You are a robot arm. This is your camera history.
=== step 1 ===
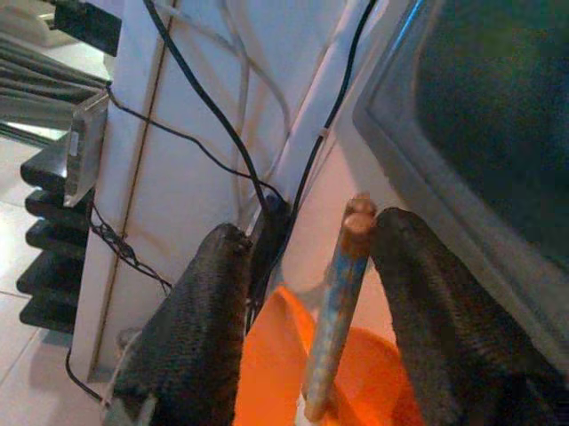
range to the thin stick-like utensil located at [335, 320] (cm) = 10
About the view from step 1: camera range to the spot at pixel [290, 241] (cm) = 43
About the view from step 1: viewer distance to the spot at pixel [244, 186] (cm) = 45
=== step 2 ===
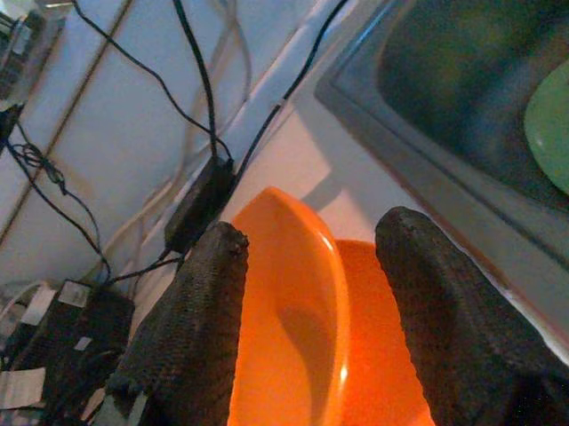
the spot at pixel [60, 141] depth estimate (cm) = 42
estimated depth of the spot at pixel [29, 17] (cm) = 31
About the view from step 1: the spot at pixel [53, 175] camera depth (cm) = 48
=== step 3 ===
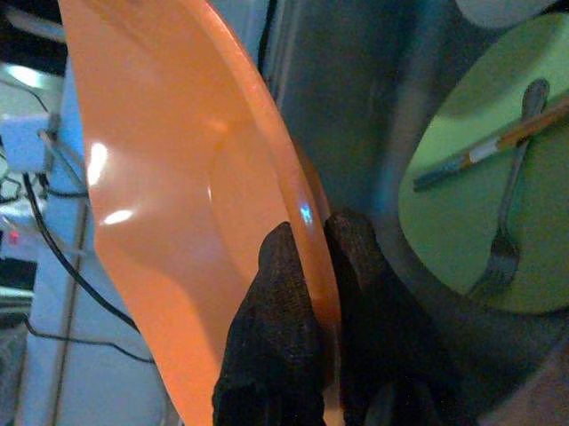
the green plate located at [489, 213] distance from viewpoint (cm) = 30
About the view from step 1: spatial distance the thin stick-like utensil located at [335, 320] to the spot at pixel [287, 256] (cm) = 32
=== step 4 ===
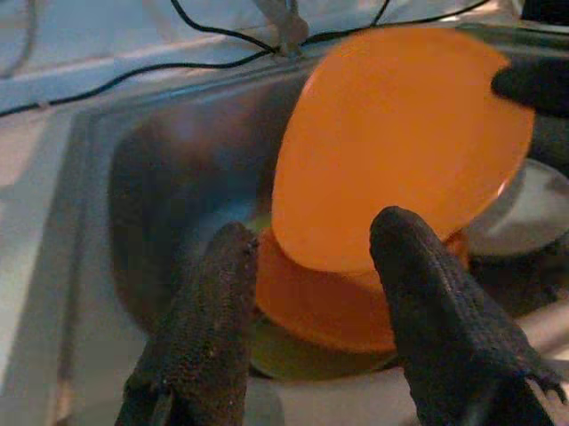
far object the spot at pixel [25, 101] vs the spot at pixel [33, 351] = spot at pixel [25, 101]
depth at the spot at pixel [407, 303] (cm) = 8
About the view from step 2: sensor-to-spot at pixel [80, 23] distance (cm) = 34
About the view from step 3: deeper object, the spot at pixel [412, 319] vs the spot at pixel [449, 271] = spot at pixel [449, 271]
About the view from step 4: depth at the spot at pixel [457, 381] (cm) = 6
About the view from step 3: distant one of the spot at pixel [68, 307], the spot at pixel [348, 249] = spot at pixel [68, 307]
